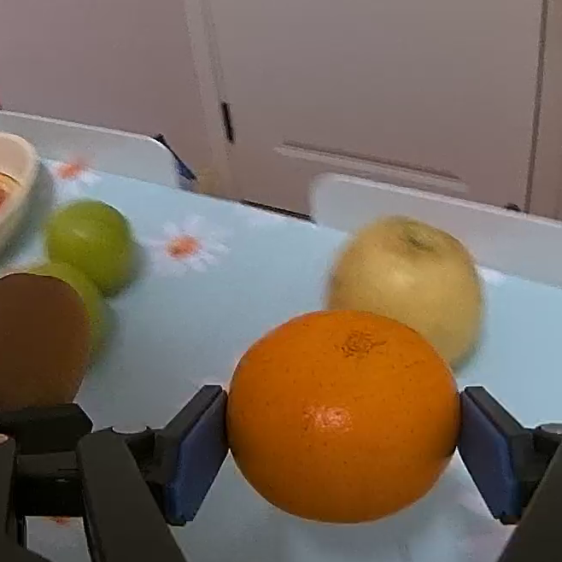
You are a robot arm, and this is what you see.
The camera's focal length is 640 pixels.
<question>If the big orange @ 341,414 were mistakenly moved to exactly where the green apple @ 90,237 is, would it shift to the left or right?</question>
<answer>left</answer>
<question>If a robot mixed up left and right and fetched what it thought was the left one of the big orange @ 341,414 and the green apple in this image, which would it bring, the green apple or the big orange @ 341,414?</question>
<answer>the big orange</answer>
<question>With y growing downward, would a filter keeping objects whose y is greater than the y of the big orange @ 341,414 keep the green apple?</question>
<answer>no</answer>
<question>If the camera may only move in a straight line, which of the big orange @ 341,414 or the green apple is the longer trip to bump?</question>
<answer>the green apple</answer>
